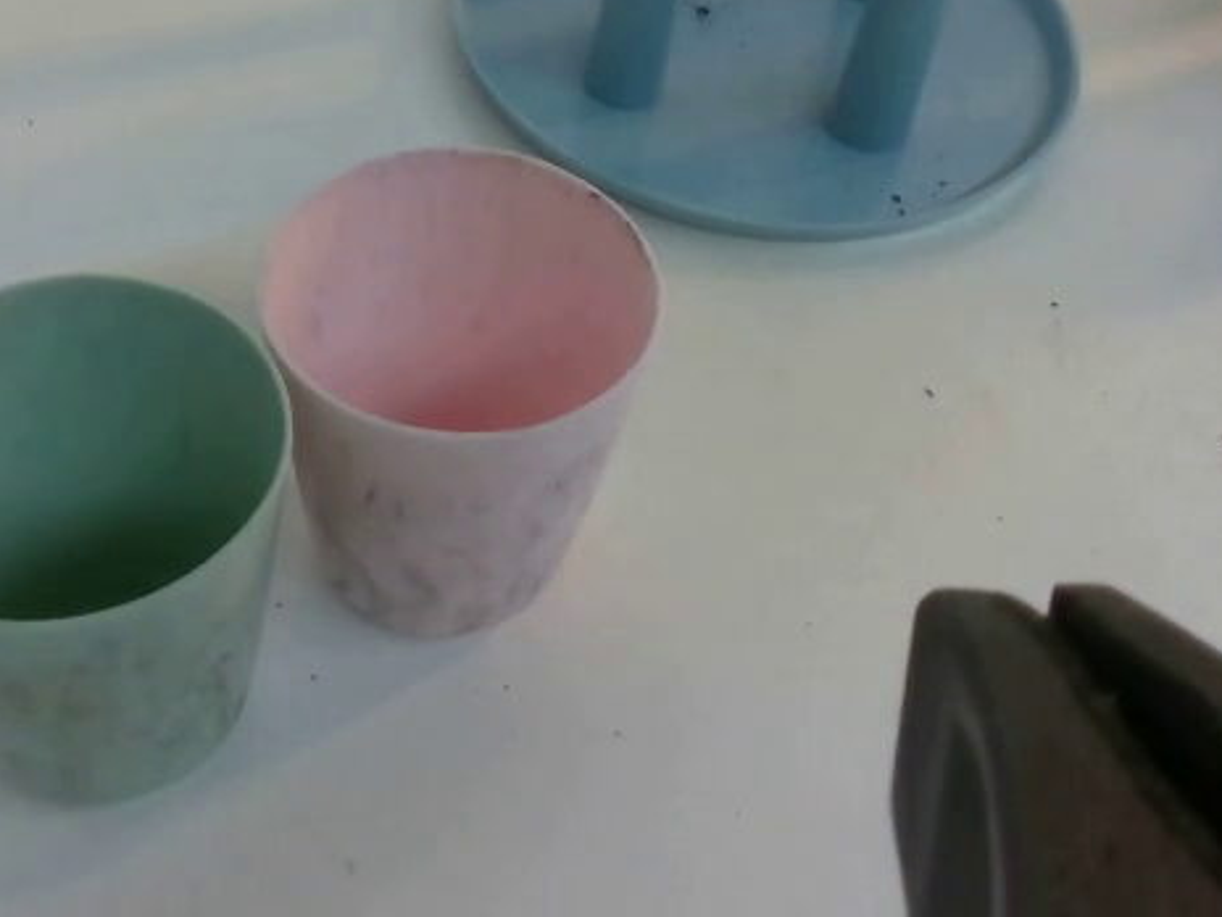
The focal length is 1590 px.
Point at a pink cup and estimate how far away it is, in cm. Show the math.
Location: (459, 296)
Edges: (426, 151), (529, 603)
Size in the image = √((529 − 426)² + (603 − 151)²) = 464 px
Actual size ≈ 10.1 cm
Distance from the camera = focal length × actual size ÷ size in the image = 1590 × 10.1 ÷ 464 = 34.6 cm
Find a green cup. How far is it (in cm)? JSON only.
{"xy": [61, 475], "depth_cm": 32.6}
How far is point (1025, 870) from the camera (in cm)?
7.6
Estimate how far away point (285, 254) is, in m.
0.312
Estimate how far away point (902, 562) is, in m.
0.364
